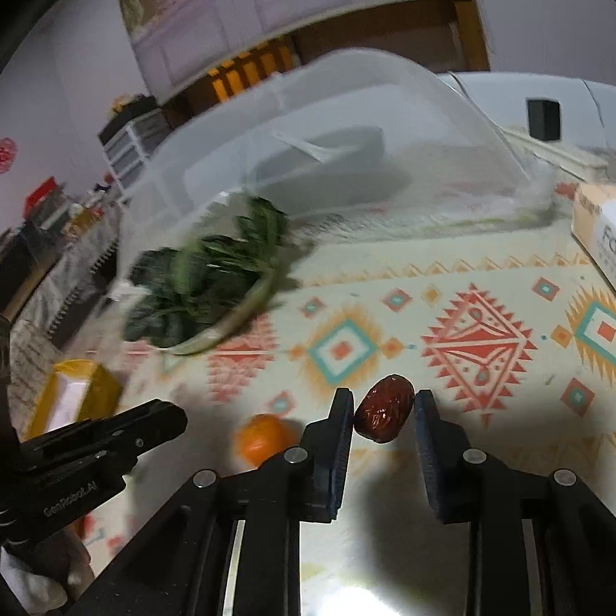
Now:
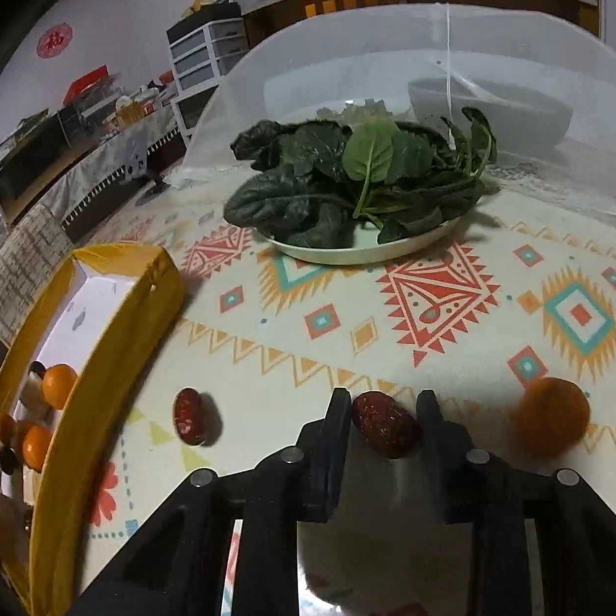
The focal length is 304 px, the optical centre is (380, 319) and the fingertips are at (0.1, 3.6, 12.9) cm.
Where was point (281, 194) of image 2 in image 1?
[146, 317]
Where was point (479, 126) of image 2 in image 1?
[260, 212]
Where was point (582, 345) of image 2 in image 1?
[332, 378]
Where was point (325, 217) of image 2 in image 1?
[173, 324]
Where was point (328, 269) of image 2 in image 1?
[186, 357]
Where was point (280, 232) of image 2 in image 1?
[155, 339]
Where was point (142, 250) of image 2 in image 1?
[90, 364]
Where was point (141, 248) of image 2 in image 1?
[90, 361]
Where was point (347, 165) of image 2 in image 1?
[176, 285]
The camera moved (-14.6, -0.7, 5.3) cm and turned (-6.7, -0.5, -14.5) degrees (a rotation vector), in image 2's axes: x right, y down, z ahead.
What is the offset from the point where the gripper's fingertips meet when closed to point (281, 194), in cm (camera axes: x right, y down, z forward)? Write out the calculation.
Same point in image 1: (146, 317)
Lens distortion: too large to triangulate
Depth by eye ≈ 16.6 cm
Right of the camera ≈ -6.0 cm
Down from the camera ≈ -7.6 cm
From the fingertips = (right, down, depth) − fingertips = (-6.0, -7.6, 16.6) − (0.1, 3.6, 12.9) = (-6.1, -11.2, 3.7) cm
Between the fingers? no
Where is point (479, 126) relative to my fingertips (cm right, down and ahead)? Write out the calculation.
Same point in image 1: (260, 212)
Lens distortion: too large to triangulate
Depth by eye ≈ 17.9 cm
Right of the camera ≈ 7.2 cm
Down from the camera ≈ -14.1 cm
From the fingertips = (right, down, depth) − fingertips = (7.2, -14.1, 17.9) − (0.1, 3.6, 12.9) = (7.1, -17.7, 5.0) cm
Between the fingers? no
